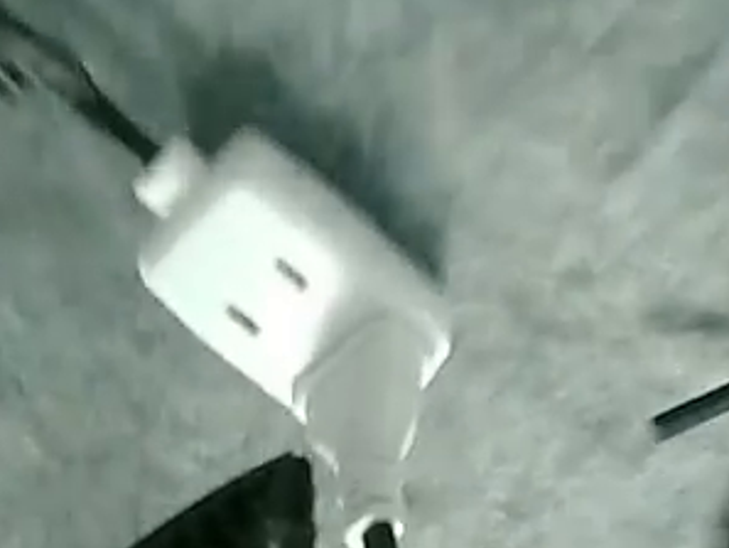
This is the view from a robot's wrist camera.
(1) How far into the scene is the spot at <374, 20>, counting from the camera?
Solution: 176 millimetres.
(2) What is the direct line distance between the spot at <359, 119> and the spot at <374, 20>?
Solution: 17 millimetres.
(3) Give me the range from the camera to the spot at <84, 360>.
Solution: 208 millimetres.
